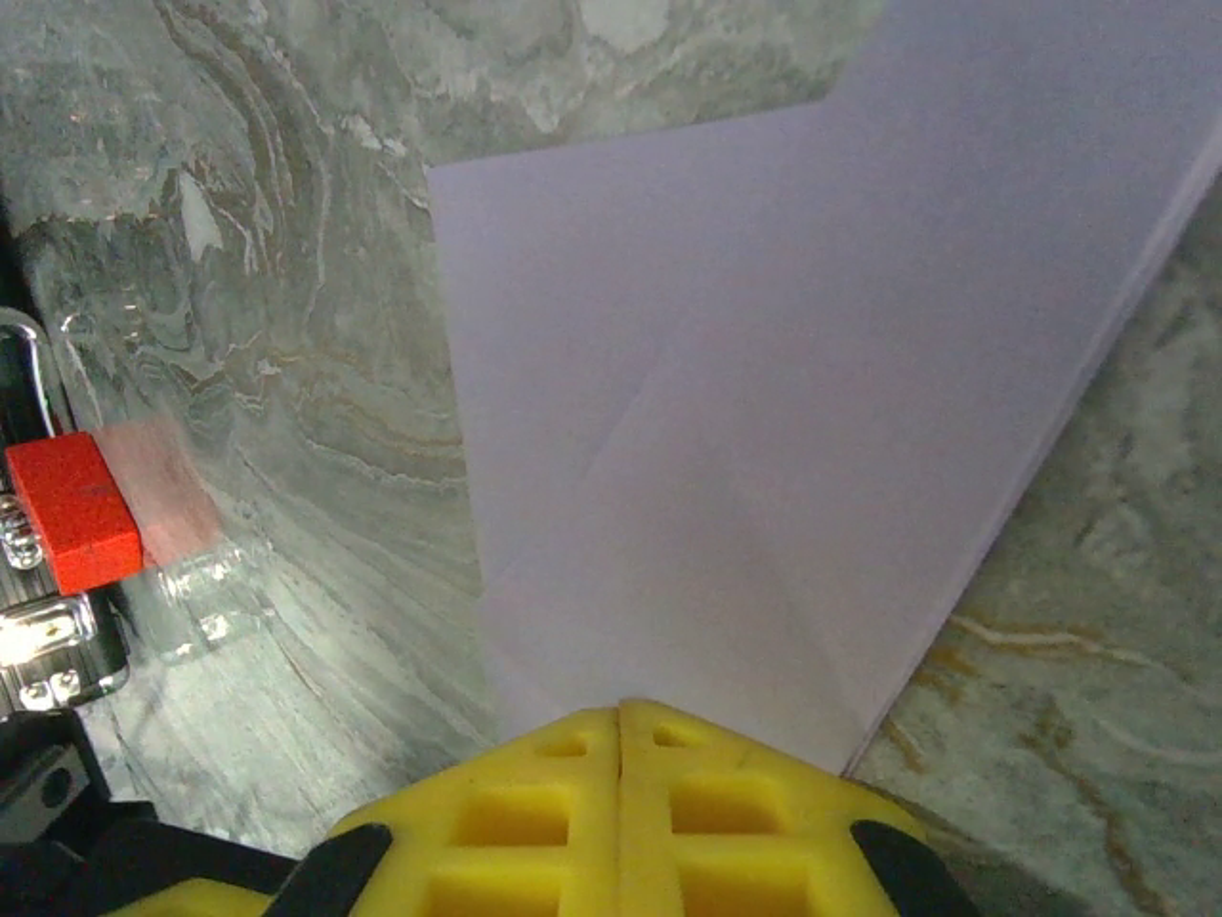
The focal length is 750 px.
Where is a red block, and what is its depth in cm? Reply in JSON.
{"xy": [69, 495], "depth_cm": 29.8}
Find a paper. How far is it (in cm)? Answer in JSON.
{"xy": [774, 354], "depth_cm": 6.5}
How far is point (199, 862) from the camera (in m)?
0.10
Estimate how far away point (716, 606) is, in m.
0.08
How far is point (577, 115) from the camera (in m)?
0.07
